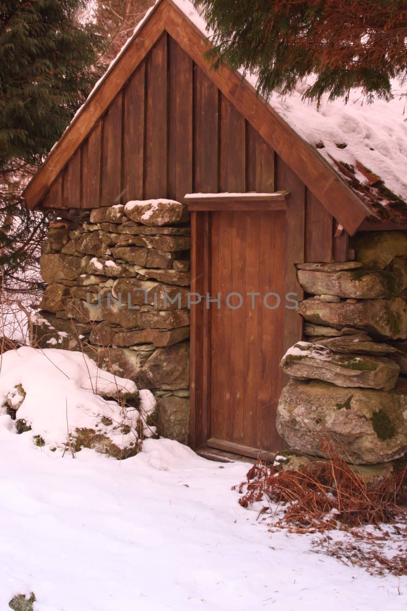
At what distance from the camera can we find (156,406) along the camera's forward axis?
6.09 m

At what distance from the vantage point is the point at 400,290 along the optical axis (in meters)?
4.92

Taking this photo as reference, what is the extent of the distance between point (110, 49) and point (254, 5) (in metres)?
11.8

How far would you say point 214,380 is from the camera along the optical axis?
6.12m

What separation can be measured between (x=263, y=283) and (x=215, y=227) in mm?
759

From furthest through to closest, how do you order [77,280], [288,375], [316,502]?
[77,280] → [288,375] → [316,502]

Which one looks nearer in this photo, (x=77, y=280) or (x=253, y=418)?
(x=253, y=418)

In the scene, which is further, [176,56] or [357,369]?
[176,56]

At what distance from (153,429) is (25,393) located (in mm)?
1248

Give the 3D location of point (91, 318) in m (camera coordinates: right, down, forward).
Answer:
(-1.17, 0.13, 6.63)

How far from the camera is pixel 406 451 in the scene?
4.75 meters

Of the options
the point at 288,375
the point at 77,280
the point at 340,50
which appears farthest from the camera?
the point at 77,280

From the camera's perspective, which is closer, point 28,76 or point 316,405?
point 316,405

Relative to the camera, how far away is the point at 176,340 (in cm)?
602

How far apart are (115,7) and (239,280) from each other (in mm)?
12410

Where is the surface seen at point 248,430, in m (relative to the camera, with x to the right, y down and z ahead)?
(0.41, 1.14, 5.86)

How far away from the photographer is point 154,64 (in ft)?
20.1

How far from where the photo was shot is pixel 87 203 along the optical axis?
22.1 feet

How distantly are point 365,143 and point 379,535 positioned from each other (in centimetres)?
329

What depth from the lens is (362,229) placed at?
4537 mm

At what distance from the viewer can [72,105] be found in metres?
8.63

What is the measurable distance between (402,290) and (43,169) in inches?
161

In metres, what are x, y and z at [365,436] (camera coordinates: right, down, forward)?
(1.15, 0.92, 4.55)
